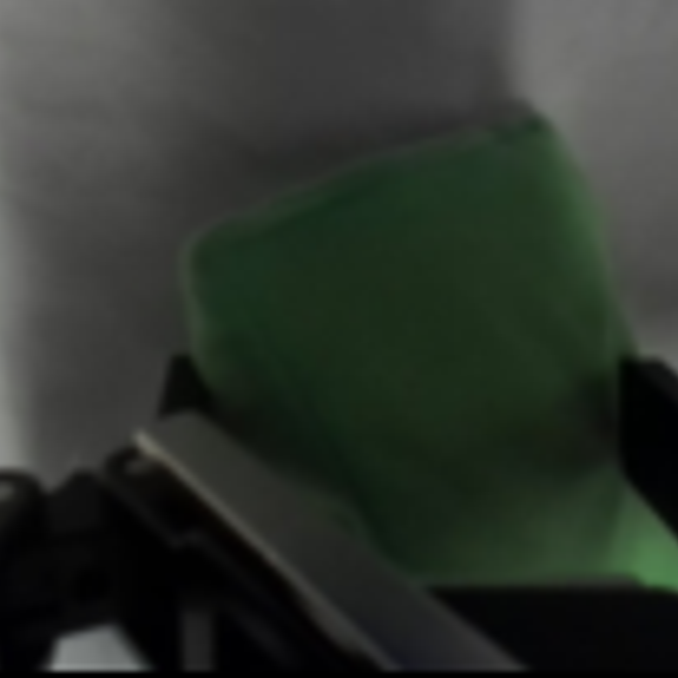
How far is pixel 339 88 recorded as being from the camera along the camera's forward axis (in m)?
0.16

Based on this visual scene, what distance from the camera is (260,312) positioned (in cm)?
13.2

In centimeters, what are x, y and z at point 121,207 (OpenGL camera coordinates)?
(-4.6, 2.8, -16.4)

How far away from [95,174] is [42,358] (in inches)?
1.72

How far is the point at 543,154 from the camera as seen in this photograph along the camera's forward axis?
0.483 ft

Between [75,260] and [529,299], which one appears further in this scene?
[75,260]

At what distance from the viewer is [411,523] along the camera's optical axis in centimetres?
13.5

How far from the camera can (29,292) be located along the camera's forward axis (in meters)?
0.17

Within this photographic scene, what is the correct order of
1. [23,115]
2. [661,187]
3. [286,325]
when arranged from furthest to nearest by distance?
[661,187], [23,115], [286,325]

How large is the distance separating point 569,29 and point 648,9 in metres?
0.02

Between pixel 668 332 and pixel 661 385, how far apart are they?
0.199 feet

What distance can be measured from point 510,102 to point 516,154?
2.9 cm

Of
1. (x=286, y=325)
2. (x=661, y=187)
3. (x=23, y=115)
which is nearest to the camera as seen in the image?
(x=286, y=325)

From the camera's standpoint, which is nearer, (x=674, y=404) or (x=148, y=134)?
(x=674, y=404)

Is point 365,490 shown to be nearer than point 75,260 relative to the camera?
Yes

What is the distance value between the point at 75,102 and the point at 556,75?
10.0 cm

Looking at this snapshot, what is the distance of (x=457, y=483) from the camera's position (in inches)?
5.40

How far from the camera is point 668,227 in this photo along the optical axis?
0.18 meters

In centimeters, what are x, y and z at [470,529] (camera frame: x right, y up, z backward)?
(2.1, -3.1, -13.8)

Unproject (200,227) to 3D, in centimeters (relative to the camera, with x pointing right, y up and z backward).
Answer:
(-3.0, 2.4, -16.8)

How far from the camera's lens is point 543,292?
14.3 cm

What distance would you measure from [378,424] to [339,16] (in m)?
0.08

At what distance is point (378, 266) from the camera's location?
13.7cm
